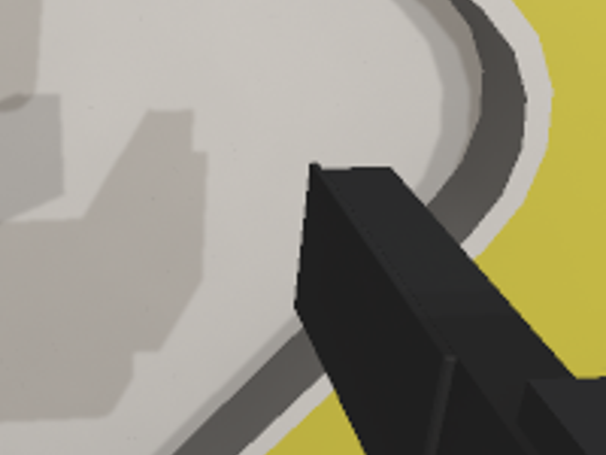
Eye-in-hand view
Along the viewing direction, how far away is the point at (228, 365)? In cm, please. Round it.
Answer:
22 cm
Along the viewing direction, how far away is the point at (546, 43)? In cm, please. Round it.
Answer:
21 cm
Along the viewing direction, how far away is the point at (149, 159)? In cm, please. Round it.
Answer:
19 cm
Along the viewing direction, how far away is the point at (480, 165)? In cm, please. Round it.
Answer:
21 cm
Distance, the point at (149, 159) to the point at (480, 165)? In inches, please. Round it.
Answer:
3 in
